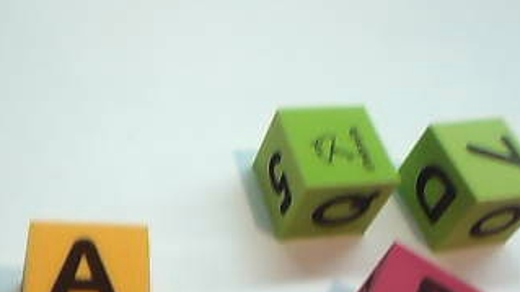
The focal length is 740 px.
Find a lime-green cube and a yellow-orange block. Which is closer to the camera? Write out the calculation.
Lime-green cube: at (326, 172), depth ≈ 36.3 cm
Yellow-orange block: at (87, 269), depth ≈ 29.7 cm
Depths: 29.7 < 36.3
Closer to the camera: yellow-orange block
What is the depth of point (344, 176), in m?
0.363
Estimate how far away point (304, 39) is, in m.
0.510
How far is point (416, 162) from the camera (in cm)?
41.2
